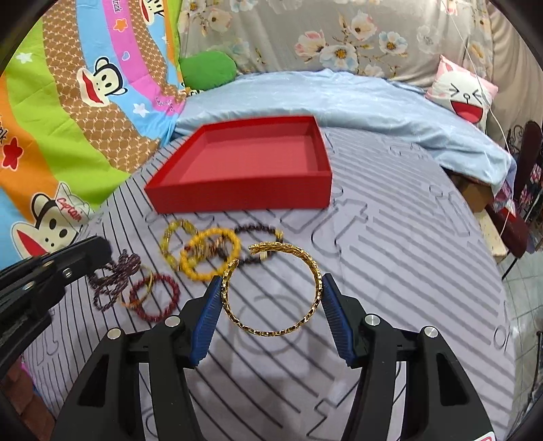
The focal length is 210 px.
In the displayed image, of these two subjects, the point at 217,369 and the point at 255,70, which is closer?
the point at 217,369

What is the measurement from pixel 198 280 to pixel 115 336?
141 mm

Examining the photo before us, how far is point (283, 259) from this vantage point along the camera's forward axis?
0.209 meters

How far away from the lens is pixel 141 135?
19.09 inches

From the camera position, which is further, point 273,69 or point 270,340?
point 273,69

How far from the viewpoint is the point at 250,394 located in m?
0.122

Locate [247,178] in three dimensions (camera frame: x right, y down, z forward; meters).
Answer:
(-0.028, -0.054, 0.223)

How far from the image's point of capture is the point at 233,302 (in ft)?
0.594

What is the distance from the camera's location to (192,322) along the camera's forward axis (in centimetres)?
7.7

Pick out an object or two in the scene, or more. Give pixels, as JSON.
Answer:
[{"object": "dark bead bracelet", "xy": [114, 276]}, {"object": "red box", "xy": [244, 171]}, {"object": "gold bangle", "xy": [272, 288]}]

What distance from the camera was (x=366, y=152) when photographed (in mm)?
348

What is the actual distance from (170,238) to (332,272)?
19.5 centimetres

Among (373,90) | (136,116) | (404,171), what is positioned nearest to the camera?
(404,171)

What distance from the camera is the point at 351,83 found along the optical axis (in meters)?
0.765

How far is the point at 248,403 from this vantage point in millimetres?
116

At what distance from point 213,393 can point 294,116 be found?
1.436 ft

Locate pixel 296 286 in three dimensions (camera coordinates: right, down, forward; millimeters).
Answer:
(22, 53, 187)

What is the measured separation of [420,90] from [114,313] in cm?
145.3
